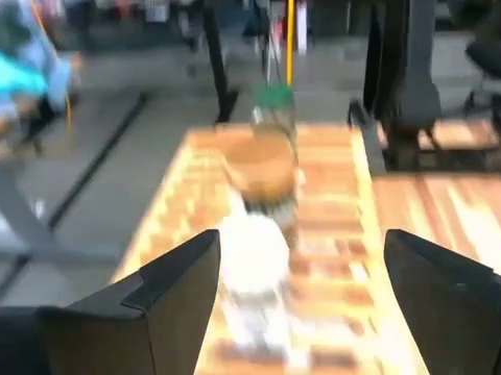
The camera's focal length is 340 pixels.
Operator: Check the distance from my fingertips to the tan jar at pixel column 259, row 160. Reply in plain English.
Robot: Distance from the fingertips to the tan jar at pixel column 259, row 160: 15.9 cm.
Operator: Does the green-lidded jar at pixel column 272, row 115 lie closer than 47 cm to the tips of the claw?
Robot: Yes
